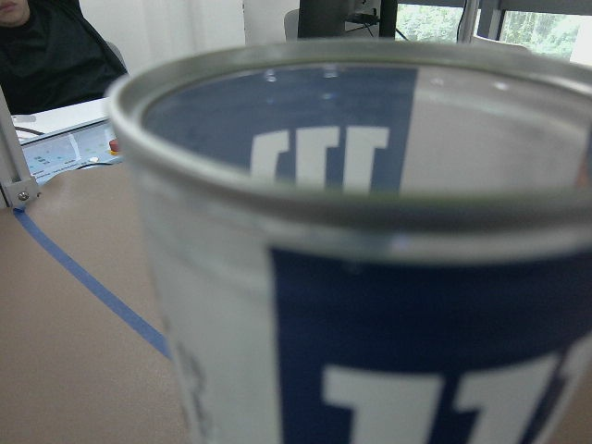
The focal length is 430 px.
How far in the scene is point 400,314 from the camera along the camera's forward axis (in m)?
0.09

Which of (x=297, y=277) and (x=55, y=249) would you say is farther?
(x=55, y=249)

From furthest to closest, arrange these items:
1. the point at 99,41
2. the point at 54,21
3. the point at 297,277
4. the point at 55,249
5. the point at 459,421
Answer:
the point at 99,41 → the point at 54,21 → the point at 55,249 → the point at 459,421 → the point at 297,277

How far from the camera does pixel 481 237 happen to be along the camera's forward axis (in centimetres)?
10.3

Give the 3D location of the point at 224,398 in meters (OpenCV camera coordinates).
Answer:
(-0.019, 0.046, 0.112)

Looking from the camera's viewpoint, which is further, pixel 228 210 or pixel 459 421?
pixel 459 421

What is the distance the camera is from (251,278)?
92mm

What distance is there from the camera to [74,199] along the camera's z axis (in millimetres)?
472

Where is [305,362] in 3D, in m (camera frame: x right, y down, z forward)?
(0.002, 0.030, 0.093)

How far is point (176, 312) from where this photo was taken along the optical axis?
11.5 cm

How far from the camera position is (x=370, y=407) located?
0.323 ft

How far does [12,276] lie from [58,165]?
0.43 m

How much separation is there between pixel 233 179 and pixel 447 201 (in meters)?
0.05

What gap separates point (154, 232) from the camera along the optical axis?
0.11 metres

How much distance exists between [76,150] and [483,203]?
0.83 meters

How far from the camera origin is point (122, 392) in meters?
0.26

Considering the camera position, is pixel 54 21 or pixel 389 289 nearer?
pixel 389 289

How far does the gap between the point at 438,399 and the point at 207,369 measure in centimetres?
5.9

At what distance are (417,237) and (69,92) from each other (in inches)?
58.97

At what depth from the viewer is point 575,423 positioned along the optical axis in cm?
24.4

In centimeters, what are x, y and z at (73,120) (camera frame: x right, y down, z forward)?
(-52.4, -24.3, 100.9)

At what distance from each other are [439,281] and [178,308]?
66 mm

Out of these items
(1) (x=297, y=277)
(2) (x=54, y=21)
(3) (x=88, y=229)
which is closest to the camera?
(1) (x=297, y=277)
